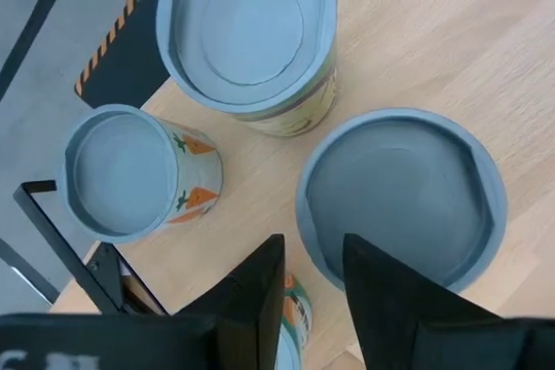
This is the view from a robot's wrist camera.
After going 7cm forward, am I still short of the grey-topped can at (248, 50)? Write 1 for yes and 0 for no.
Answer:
0
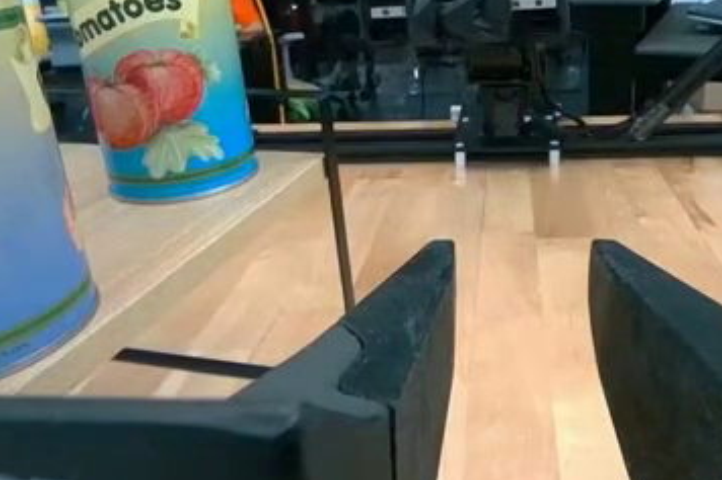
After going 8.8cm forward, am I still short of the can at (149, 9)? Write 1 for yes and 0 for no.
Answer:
1
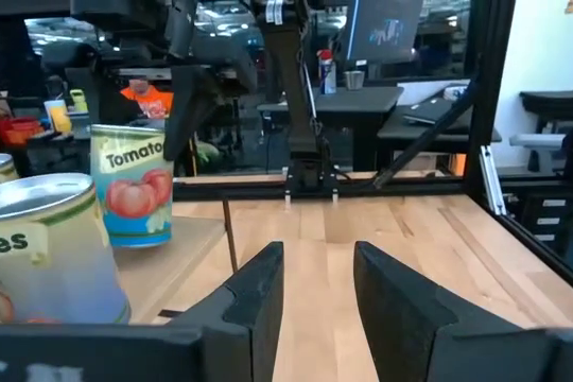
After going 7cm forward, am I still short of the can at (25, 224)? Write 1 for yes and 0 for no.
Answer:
0
